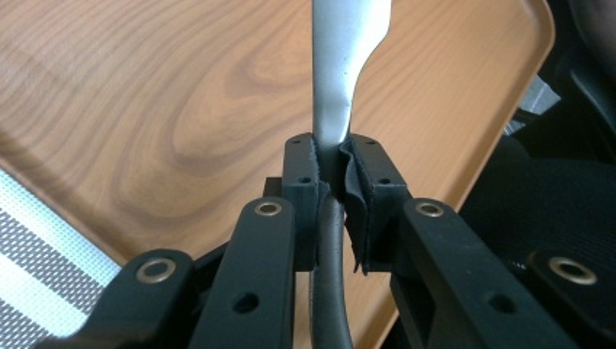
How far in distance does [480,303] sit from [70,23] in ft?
0.58

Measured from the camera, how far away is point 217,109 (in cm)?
15.7

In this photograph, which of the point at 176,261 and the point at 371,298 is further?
the point at 371,298

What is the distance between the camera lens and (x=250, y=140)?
0.532 feet

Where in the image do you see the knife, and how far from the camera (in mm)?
(347,51), 93 mm

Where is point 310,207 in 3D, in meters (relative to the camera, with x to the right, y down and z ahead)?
(0.001, 0.009, 0.081)

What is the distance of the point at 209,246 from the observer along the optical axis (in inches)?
5.77

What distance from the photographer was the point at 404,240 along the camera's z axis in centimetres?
7.4

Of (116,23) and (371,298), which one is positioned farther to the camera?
(371,298)

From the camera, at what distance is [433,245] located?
0.209ft

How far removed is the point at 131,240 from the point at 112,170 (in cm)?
3.1

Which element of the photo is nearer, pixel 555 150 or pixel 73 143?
pixel 73 143

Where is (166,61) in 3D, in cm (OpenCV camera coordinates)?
(-6.7, -5.3, 14.9)

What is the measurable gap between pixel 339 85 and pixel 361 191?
0.111 feet

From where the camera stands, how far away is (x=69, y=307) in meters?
0.12

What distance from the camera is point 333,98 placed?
0.323 ft

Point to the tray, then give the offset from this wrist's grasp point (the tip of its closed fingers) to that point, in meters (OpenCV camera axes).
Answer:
(160, 95), offset (-0.079, -0.043, 0.033)

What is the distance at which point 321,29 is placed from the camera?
0.09 metres

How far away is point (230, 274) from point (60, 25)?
143 millimetres
